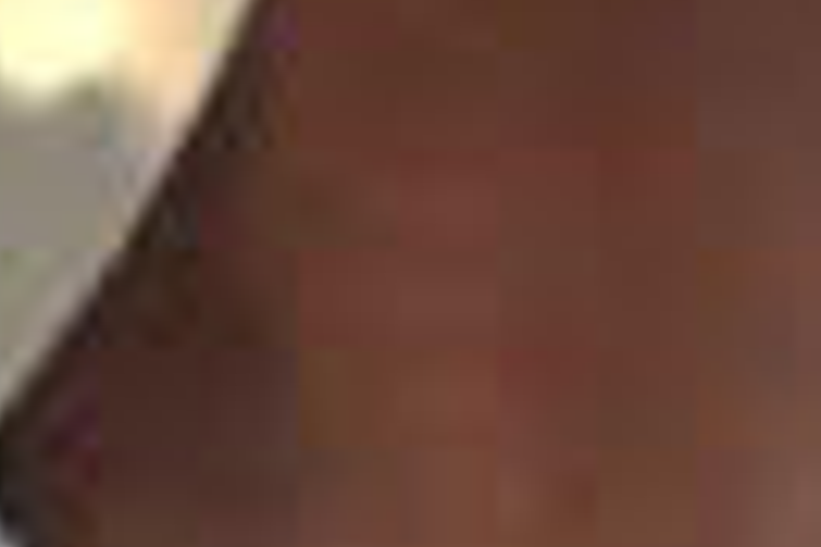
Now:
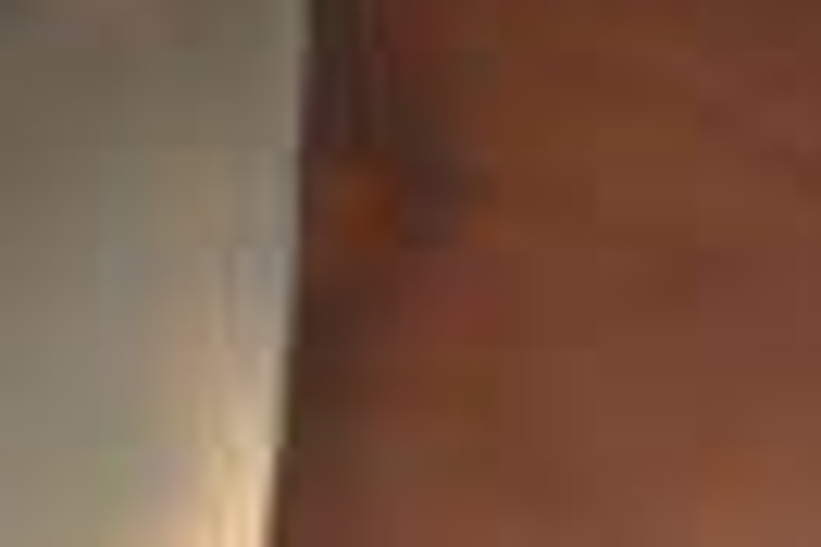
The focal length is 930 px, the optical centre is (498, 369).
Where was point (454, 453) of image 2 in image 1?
[324, 476]
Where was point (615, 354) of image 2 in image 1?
[474, 416]
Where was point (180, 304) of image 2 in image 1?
out of view
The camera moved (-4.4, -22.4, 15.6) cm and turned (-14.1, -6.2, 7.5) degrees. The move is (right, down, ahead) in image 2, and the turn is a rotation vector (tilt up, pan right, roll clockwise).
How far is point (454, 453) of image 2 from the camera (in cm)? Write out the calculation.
Match in image 1: (324, 476)
Lens distortion: small
Corrected for the turn = (324, 476) rotated by (14.1, 6.2, -7.5) degrees = (427, 262)
Parallax in y = 262 - 453 = -191 px
Pixels from centre = 262 - 369 = -107 px
Depth = (focal length * move down - pixels from centre * move ahead) / parallax = (930 * (-22.4) - (-107) * 15.6) / (-191) = (-20832 - (-1669.2)) / (-191) = -19162.8 / (-191) = 100.3 cm
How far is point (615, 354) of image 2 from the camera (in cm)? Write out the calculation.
Match in image 1: (474, 416)
Lens distortion: small
Corrected for the turn = (474, 416) rotated by (14.1, 6.2, -7.5) degrees = (567, 181)
Parallax in y = 181 - 354 = -173 px
Pixels from centre = 181 - 369 = -188 px
Depth = (focal length * move down - pixels from centre * move ahead) / parallax = (930 * (-22.4) - (-188) * 15.6) / (-173) = (-20832 - (-2932.8)) / (-173) = -17899.2 / (-173) = 103.5 cm
